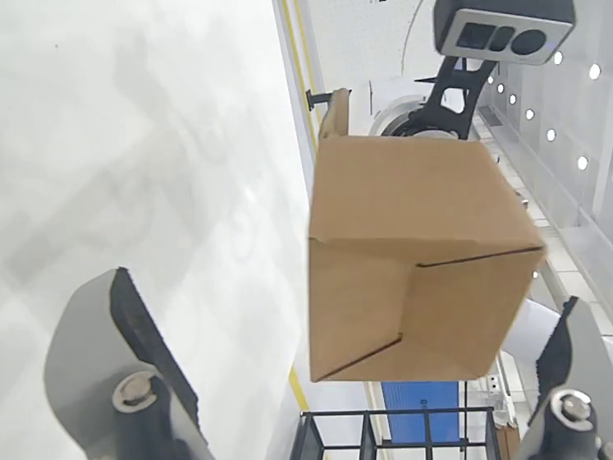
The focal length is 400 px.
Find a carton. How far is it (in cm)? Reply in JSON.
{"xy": [413, 251], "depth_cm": 12.8}
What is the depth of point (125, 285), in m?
0.093
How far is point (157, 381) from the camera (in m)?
0.078
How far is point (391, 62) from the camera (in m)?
2.684
